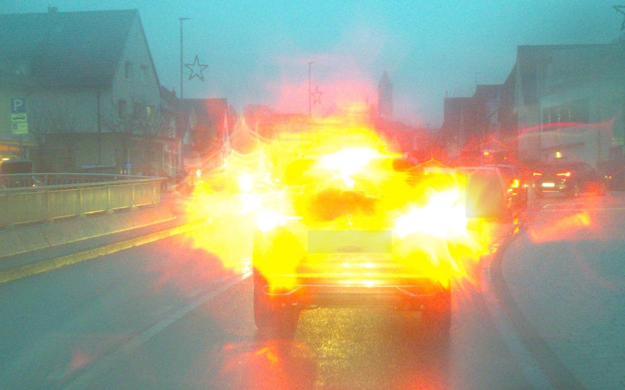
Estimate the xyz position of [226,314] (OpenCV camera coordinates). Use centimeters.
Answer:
(-85, 118, 1328)

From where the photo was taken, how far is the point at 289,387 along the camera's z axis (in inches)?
359

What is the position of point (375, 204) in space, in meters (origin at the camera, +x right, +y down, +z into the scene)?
(0.54, 0.08, 11.32)

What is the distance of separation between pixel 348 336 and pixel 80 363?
7.79ft

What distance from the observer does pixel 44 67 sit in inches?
1955

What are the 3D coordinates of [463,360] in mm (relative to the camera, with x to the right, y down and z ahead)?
(1241, 1351, 10934)

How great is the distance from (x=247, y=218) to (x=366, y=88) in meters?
1.50

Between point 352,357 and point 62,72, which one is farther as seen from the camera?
point 62,72

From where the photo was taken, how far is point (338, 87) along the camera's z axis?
11.3 m

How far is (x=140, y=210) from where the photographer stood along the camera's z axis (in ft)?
94.3

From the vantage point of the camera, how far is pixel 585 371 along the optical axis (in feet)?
32.6

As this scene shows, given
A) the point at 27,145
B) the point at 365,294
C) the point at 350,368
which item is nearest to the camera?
the point at 350,368

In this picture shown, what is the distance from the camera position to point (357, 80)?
11.2 meters

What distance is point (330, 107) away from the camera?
1127 centimetres

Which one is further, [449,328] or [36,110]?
[36,110]

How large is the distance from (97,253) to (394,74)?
1214 cm

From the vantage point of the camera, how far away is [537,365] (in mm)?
10330

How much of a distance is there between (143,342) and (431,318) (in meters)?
2.45

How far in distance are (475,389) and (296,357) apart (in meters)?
2.03

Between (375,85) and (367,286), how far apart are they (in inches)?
66.9

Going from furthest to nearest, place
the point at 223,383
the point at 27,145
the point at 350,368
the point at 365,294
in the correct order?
the point at 27,145, the point at 365,294, the point at 350,368, the point at 223,383

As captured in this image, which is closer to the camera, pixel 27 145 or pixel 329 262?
pixel 329 262

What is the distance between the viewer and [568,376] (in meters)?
9.72
